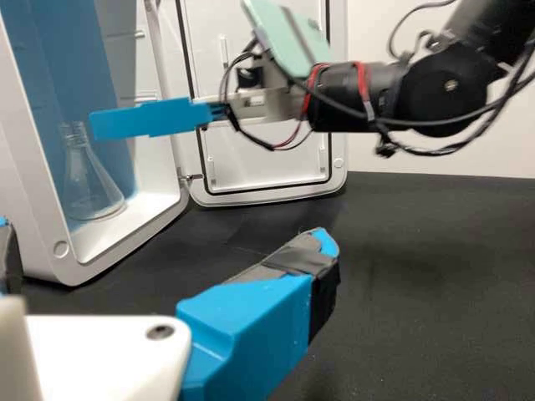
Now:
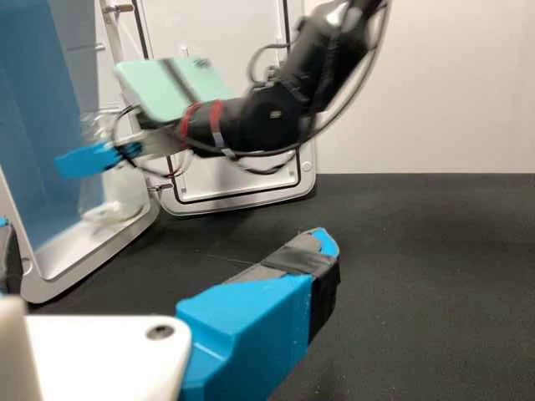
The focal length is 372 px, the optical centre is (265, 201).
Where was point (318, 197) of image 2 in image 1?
[347, 195]
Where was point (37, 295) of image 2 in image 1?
[71, 278]
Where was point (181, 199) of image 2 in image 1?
[211, 190]
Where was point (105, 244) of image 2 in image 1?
[138, 230]
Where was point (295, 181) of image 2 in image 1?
[325, 177]
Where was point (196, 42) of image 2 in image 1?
[234, 32]
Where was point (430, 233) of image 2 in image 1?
[468, 238]
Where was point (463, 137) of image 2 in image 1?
[505, 139]
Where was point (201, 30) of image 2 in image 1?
[240, 20]
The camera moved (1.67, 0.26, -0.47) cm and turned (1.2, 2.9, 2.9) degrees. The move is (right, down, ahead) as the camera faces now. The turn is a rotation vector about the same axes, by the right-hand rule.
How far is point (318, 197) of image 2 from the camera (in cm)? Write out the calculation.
Same point in image 1: (347, 195)
Lens distortion: small
Corrected for the turn = (347, 195) rotated by (-1.2, -2.9, -2.9) degrees = (327, 199)
Parallax in x = 327 - 318 = 9 px, too small to triangulate
Depth by eye: about 65.7 cm
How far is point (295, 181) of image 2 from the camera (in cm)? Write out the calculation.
Same point in image 1: (325, 177)
Lens distortion: small
Corrected for the turn = (325, 177) rotated by (-1.2, -2.9, -2.9) degrees = (305, 182)
Parallax in x = 305 - 295 = 10 px
Pixels from centre = 305 - 265 = 40 px
Depth = (focal length * move right - pixels from centre * move ahead) / parallax = (372 * 1.67 - 40 * (-0.47)) / 10 = (621.24 - (-18.8)) / 10 = 640.04 / 10 = 64.0 cm
